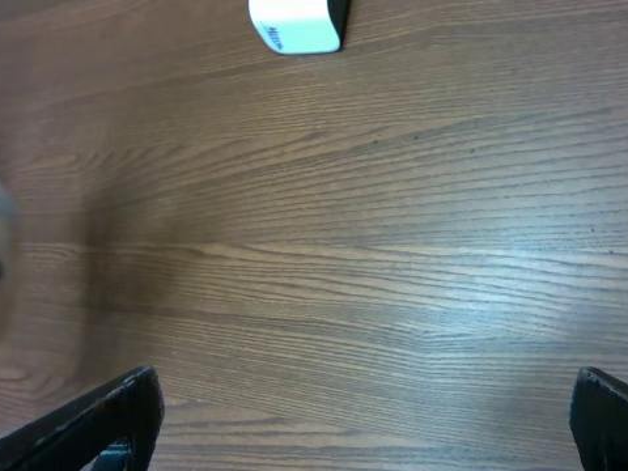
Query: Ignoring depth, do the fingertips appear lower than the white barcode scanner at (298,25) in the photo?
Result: Yes
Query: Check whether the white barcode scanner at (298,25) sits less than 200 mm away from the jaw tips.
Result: No
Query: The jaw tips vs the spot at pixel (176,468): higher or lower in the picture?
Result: Higher
